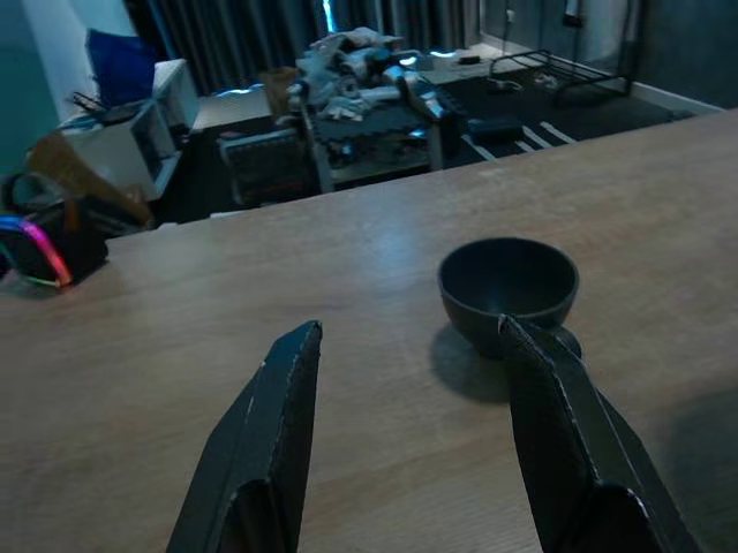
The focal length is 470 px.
What distance is the spot at x=467, y=336 from the camera at?
Answer:
326 millimeters.
Determine the distance from the spot at x=279, y=380 to the spot at x=379, y=298.
Answer:
344 millimeters.
does the spot at x=344, y=403 sit closer to the lens than the spot at x=464, y=240 does
Write 1 for yes and 0 for no.
Answer:
1
Estimate how far from the lens the spot at x=362, y=242 is.
Answer:
510 millimeters.
